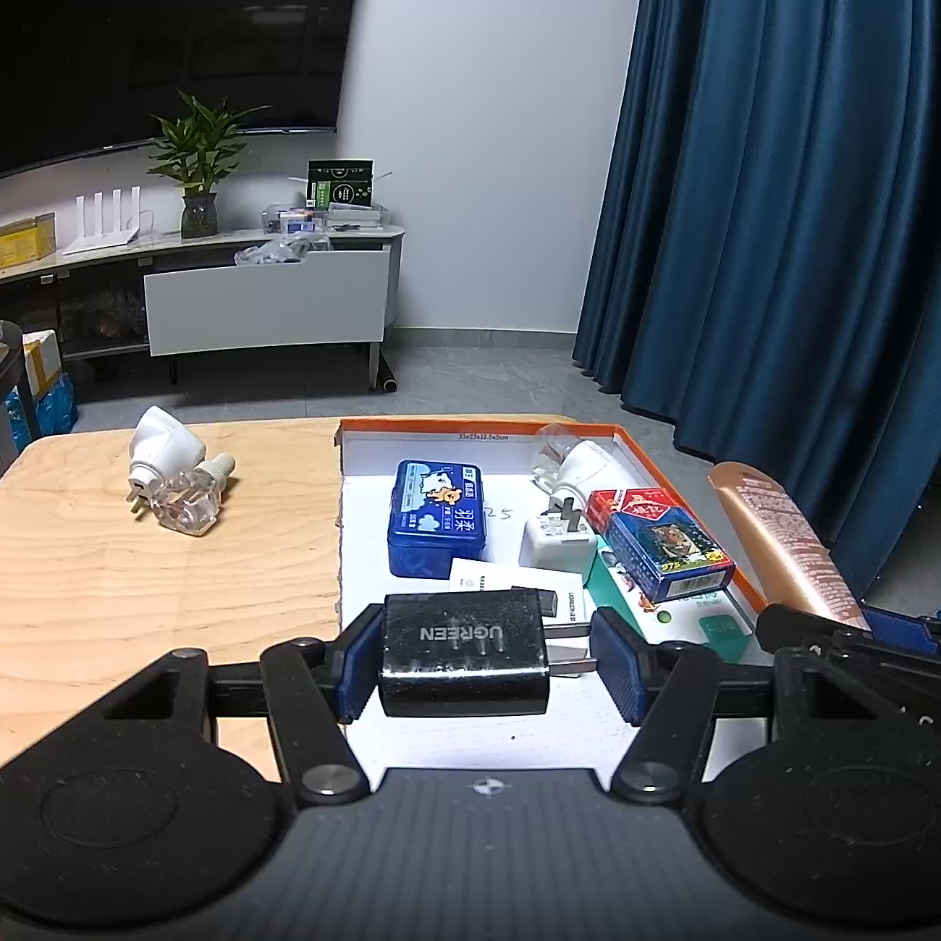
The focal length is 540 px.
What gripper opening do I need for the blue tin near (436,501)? roughly 5.8 cm
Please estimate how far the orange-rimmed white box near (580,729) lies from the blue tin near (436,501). roughly 16.8 cm
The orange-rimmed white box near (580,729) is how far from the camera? roughly 25.0 cm
